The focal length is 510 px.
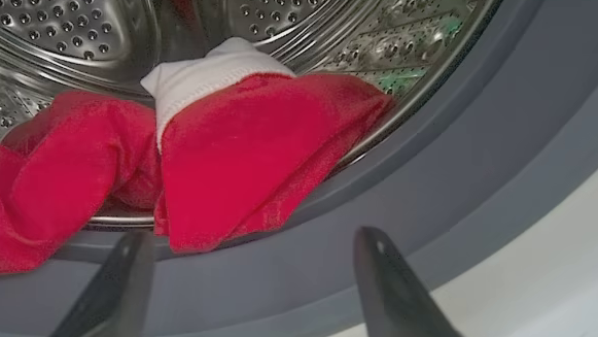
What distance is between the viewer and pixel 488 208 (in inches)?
7.16

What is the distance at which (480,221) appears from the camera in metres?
0.186

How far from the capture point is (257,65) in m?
0.235

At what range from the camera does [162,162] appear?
22.3 centimetres

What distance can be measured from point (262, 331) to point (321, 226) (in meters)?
0.052

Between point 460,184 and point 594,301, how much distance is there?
3.66 inches

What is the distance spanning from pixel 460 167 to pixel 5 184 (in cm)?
18.7

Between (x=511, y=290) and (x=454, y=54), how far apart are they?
10.5cm

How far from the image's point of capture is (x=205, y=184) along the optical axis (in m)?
0.226

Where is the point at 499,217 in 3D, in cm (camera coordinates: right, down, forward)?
(7.1, 1.8, 18.7)

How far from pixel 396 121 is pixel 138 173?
0.122 meters

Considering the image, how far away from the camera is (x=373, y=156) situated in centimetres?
23.1

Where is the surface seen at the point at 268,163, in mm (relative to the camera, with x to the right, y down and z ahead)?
(-15, -2, 226)

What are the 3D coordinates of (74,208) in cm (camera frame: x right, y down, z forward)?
(-10.1, 1.9, 21.5)

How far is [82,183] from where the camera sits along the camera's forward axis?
0.711ft

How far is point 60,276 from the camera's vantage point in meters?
0.210

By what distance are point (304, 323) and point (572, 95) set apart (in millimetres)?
129

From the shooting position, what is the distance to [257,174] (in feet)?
0.744
